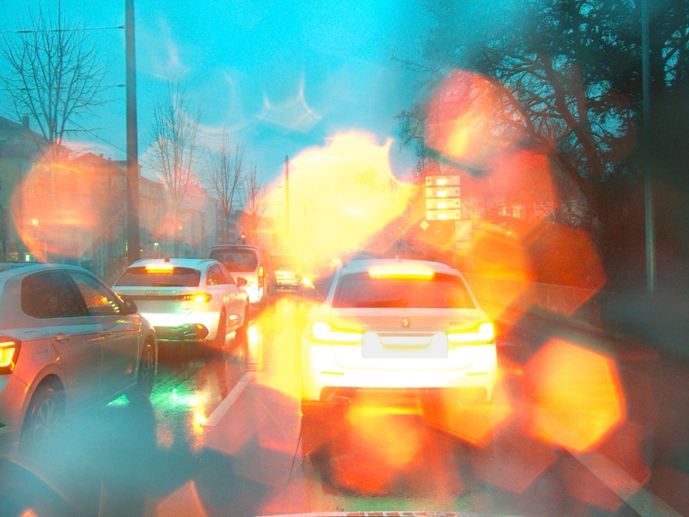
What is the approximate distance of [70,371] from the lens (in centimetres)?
507

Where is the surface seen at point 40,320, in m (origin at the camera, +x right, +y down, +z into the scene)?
(-2.12, 0.41, 4.93)

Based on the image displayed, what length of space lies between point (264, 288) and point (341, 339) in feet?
42.4

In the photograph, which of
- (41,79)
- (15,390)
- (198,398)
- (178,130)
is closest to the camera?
(15,390)

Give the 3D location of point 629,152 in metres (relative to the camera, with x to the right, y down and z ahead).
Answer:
(6.02, -2.13, 14.52)

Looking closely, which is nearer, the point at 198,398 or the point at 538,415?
the point at 538,415

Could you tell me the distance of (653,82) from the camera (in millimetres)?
12099

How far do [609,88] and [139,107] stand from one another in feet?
40.0

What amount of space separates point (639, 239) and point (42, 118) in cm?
1246

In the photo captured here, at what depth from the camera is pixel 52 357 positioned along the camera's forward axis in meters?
4.90

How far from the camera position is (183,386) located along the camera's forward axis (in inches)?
410

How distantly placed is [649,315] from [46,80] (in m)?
11.7

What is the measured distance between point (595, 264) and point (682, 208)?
4046 millimetres

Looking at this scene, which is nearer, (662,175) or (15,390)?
(15,390)

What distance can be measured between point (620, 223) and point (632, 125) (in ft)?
6.91

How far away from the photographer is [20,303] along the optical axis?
479 centimetres

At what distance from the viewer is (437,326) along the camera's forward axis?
588cm

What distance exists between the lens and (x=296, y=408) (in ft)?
18.9

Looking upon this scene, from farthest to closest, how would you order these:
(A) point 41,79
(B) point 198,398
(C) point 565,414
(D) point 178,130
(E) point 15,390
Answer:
(D) point 178,130
(A) point 41,79
(B) point 198,398
(C) point 565,414
(E) point 15,390

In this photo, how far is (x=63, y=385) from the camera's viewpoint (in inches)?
195

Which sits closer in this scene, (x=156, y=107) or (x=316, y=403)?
(x=316, y=403)

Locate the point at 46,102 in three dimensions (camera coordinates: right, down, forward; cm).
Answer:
(-577, -288, 1363)

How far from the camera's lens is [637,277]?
1503 cm
